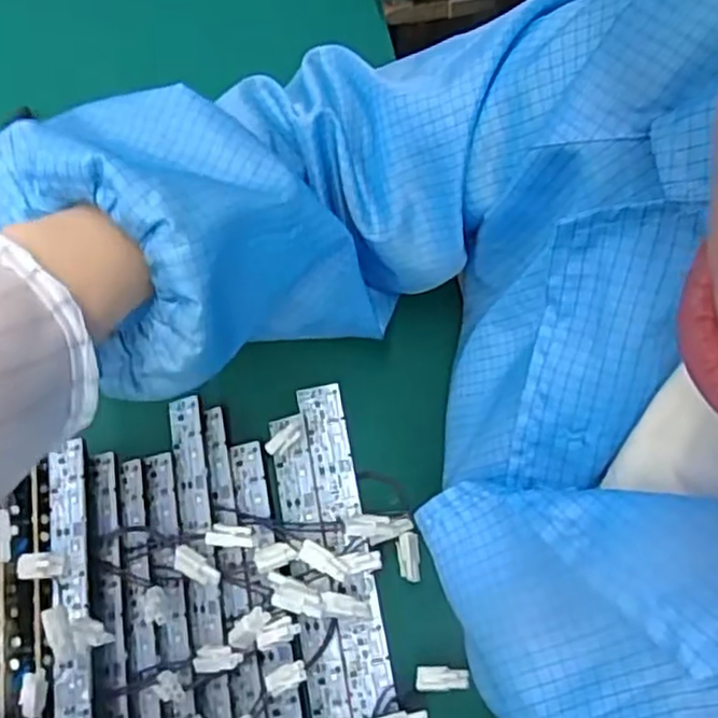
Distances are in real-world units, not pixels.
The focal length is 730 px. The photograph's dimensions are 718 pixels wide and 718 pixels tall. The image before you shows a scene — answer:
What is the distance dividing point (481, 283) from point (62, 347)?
0.245 metres

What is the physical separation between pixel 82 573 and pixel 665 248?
309 millimetres

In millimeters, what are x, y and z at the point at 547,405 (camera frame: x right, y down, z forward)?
(69, 17, 267)

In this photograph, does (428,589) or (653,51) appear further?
(428,589)

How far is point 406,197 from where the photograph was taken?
34.0 centimetres

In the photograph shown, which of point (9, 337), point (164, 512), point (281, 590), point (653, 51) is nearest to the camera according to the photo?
point (9, 337)

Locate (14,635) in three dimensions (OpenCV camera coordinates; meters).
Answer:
(-0.177, 0.142, 0.370)

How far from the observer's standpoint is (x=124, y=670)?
369mm

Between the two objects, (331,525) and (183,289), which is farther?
(331,525)

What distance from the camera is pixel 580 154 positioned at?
279 millimetres

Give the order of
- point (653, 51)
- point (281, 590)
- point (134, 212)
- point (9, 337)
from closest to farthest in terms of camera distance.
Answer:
point (9, 337) < point (134, 212) < point (653, 51) < point (281, 590)

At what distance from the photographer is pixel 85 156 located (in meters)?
0.232

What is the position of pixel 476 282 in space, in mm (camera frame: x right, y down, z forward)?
(64, -42, 399)

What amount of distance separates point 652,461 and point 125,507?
269 mm

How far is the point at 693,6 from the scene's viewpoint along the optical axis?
0.248 m

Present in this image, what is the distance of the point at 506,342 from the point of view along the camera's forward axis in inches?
13.36

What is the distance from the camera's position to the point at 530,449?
0.907 feet

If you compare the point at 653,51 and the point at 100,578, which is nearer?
the point at 653,51

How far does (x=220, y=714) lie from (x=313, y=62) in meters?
0.333

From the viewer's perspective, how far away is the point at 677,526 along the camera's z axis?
8.12 inches

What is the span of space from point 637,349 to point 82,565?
0.288 metres

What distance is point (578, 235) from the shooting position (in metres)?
0.242

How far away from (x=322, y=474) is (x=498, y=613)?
15.1 centimetres
